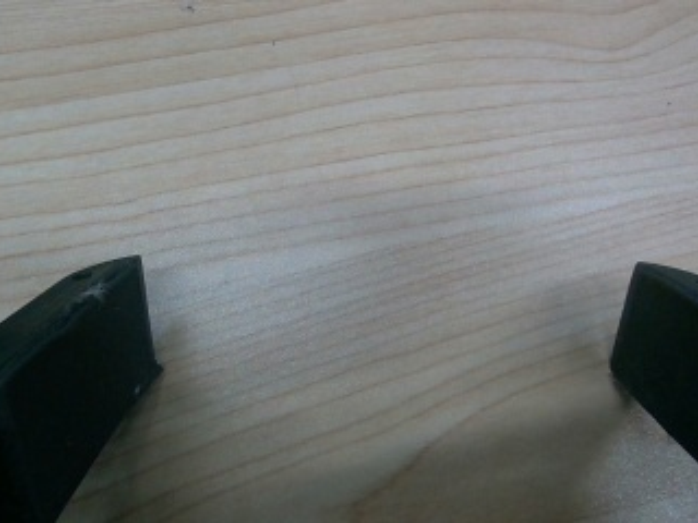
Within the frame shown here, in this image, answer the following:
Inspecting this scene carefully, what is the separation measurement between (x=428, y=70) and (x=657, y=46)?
3.46 inches

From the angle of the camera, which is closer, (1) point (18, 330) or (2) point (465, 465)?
(1) point (18, 330)

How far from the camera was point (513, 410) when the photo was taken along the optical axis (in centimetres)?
12.5

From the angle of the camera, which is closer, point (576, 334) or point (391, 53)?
point (576, 334)

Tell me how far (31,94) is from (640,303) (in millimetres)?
183

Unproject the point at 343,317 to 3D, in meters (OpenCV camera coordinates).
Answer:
(-0.002, 0.015, 0.132)

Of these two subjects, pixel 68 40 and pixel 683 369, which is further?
pixel 68 40

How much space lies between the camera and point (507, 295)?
137 mm

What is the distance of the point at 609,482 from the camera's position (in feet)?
0.393

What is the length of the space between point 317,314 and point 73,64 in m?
0.121

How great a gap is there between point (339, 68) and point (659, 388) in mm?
133

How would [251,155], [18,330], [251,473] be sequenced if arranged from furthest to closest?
[251,155] → [251,473] → [18,330]

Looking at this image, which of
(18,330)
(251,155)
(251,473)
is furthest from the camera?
(251,155)

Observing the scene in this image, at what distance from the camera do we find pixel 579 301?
13.8 centimetres

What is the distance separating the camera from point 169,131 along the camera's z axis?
5.94 inches

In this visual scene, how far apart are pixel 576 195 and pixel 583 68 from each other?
5.3 cm

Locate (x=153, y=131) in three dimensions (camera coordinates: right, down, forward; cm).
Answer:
(-6.3, -4.2, 15.0)

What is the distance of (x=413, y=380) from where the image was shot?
0.127 meters

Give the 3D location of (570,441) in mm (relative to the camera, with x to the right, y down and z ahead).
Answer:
(57, 47, 123)

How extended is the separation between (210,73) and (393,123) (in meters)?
0.065

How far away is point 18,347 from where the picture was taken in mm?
62

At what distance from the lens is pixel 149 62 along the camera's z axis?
16.0 cm

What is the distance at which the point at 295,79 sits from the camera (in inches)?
6.35
